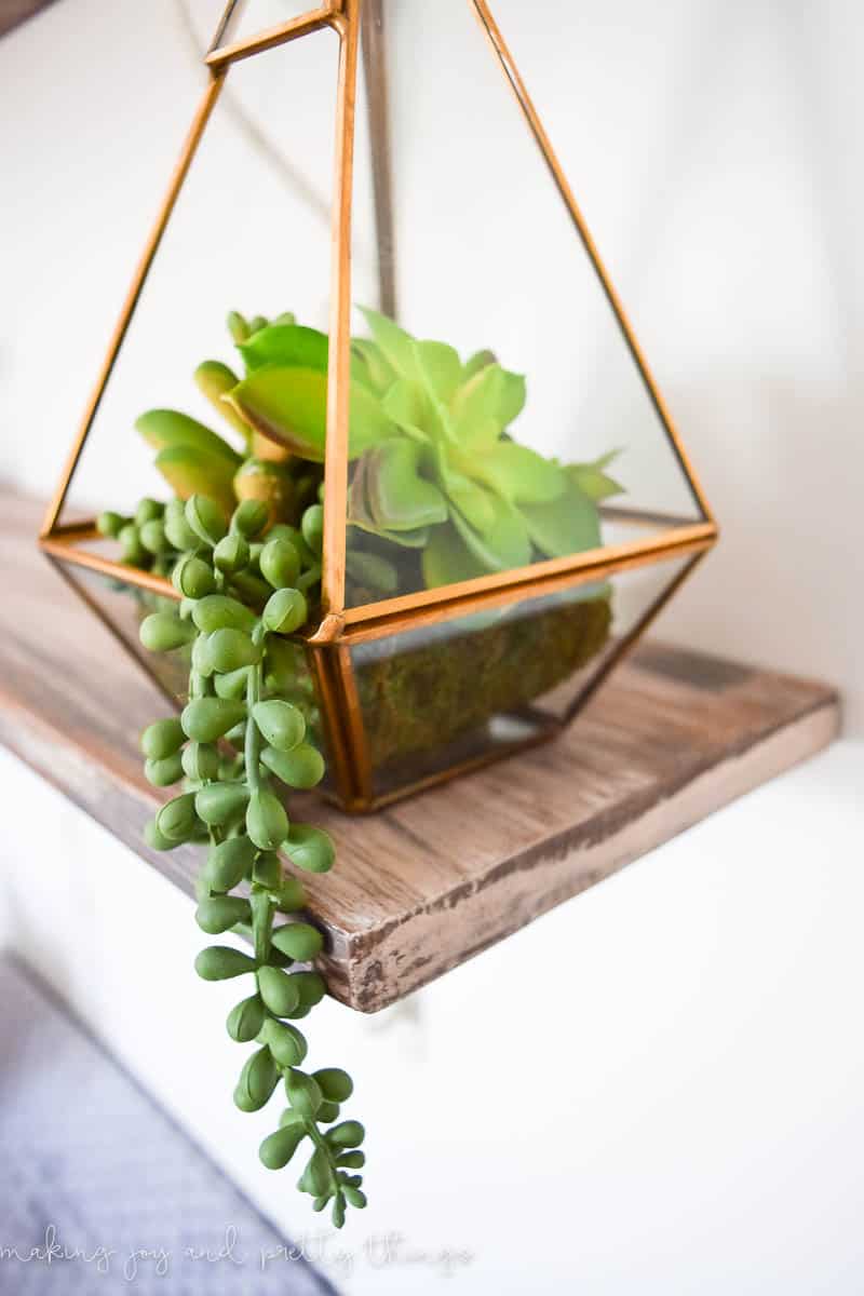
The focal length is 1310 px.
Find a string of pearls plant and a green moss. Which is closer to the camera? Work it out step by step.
String of pearls plant: at (244, 796), depth ≈ 29.4 cm
Green moss: at (472, 674), depth ≈ 36.8 cm
Compare the depths: 29.4 < 36.8
Answer: string of pearls plant
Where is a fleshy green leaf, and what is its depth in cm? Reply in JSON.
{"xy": [306, 410], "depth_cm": 34.2}
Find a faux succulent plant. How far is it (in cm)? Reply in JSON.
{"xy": [268, 596], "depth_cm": 33.3}
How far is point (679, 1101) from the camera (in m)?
0.53
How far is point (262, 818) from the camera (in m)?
0.29
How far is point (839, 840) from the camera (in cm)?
46.8
